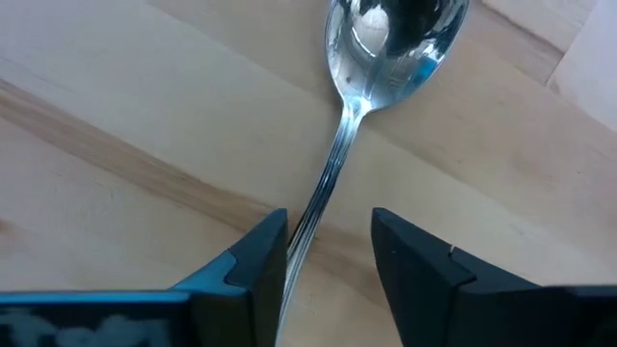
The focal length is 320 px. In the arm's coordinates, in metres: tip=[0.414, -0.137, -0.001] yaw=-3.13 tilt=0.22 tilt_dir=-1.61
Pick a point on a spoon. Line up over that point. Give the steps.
Spoon: pixel (390, 37)
Going straight down, the gripper lands at: (335, 219)
Offset right in the picture ≈ 0.015 m
Offset up in the picture ≈ 0.062 m
Picture right, in the arm's axes = (cos(yaw), sin(yaw)) = (cos(-3.13), sin(-3.13)) = (-1.000, -0.012)
Picture up, in the arm's axes = (-sin(yaw), cos(yaw)) = (0.012, -1.000)
Move = offset right · picture right + offset up · picture up = 0.015 · (-1.000, -0.012) + 0.062 · (0.012, -1.000) = (-0.014, -0.062) m
Goal = tip + move = (0.414, -0.137) + (-0.014, -0.062) = (0.400, -0.199) m
Length of the move = √((-0.014)² + (-0.062)²) = 0.064 m
Lined up to begin with (within 0.02 m)? 0.064 ≥ 0.02, so no
